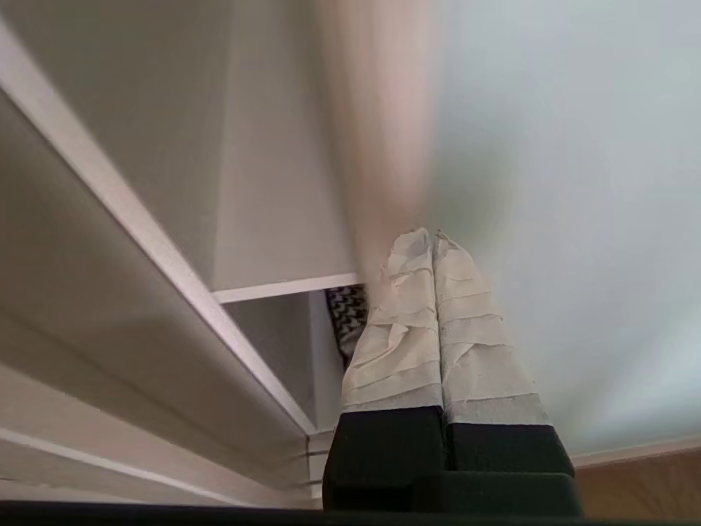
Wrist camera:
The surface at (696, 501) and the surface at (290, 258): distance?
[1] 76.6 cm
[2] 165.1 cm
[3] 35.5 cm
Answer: [1]
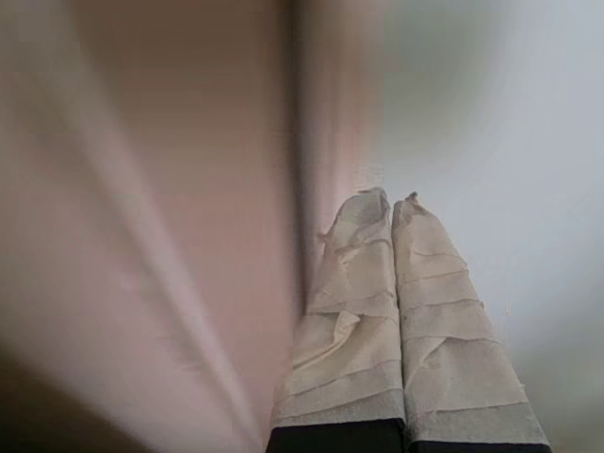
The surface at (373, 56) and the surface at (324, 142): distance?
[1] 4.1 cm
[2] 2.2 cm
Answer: [1]
